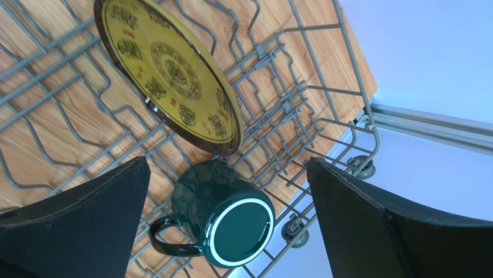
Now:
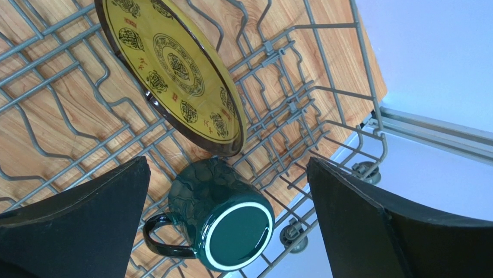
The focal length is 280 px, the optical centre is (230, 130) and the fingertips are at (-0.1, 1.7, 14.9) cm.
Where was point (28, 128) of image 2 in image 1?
[35, 139]
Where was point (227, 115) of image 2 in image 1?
[224, 115]
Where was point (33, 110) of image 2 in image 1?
[39, 121]
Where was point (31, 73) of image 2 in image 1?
[35, 86]
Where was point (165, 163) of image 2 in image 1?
[167, 167]
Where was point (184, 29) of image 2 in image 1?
[180, 35]
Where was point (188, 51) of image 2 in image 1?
[184, 57]
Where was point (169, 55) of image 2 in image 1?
[166, 61]
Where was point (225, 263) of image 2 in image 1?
[230, 259]
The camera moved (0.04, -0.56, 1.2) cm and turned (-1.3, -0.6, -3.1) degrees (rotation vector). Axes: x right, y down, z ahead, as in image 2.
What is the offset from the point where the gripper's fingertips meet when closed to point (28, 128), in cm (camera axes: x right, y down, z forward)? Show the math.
Match in image 1: (35, 139)
Lens distortion: small
With the camera's turn undone = (35, 139) rotated by (1.3, 0.6, 3.1) degrees = (39, 122)
Shift in x = 39 − 28 = 11 px
Pixels from centre = 39 − 230 = -191 px
Depth = (focal length × move right − pixels from centre × move ahead) ÷ shift = (280 × 0.04 − (-191) × 1.2) ÷ 11 = (11.2 − (-229.2)) ÷ 11 = 240.4 ÷ 11 = 21.9 cm
Right of the camera ≈ -16.1 cm
Down from the camera ≈ -0.1 cm
Offset = (right, down, depth) − fingertips = (-16.1, -0.1, 21.9) − (-0.1, 1.7, 14.9) = (-16.0, -1.8, 7.0) cm
If I closed now, would that point be between the fingertips? no
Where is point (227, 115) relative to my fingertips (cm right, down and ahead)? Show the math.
Match in image 1: (224, 115)
Lens distortion: small
With the camera's turn undone = (224, 115) rotated by (1.3, 0.6, 3.1) degrees = (228, 108)
Shift in y = 108 − 115 = -7 px, too small to triangulate
Depth ≈ 20.3 cm
Right of the camera = (x − centre x) × depth ÷ focal length = (227 − 230) × 20.3 ÷ 280 = -0.2 cm
Down from the camera = (y − centre y) × depth ÷ focal length = (115 − 130) × 20.3 ÷ 280 = -1.1 cm
Offset = (right, down, depth) − fingertips = (-0.2, -1.1, 20.3) − (-0.1, 1.7, 14.9) = (-0.1, -2.8, 5.4) cm
If I closed now, would that point be between the fingertips? no
